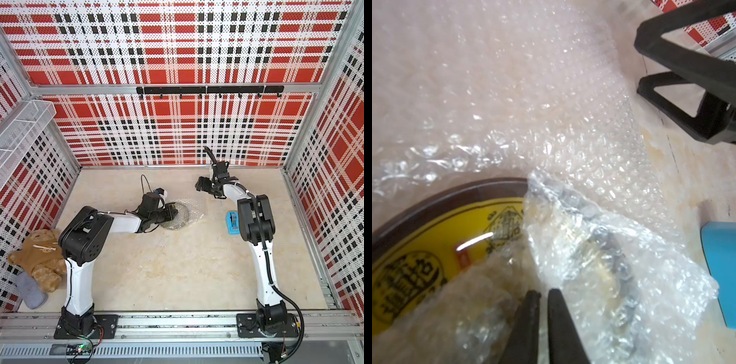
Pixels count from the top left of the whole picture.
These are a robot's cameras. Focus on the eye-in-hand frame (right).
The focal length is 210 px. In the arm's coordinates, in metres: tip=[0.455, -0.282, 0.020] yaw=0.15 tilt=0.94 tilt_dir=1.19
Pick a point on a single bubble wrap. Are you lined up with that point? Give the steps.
Single bubble wrap: pixel (562, 141)
Spot straight below the gripper: (538, 301)
Error right in the picture ≈ 0.021 m
Error up in the picture ≈ 0.082 m
Picture right, in the arm's axes = (cos(yaw), sin(yaw)) = (cos(0.15), sin(0.15)) = (0.989, 0.149)
Picture up, in the arm's axes = (-sin(yaw), cos(yaw)) = (-0.149, 0.989)
Move = error right × picture right + error up × picture up = 0.021 × (0.989, 0.149) + 0.082 × (-0.149, 0.989) = (0.009, 0.084) m
Goal = tip + move = (0.455, -0.282) + (0.009, 0.084) = (0.464, -0.198) m
Distance to move = √(0.009² + 0.084²) = 0.084 m
Lined up (within 0.02 m)? 0.084 ≥ 0.02, so no
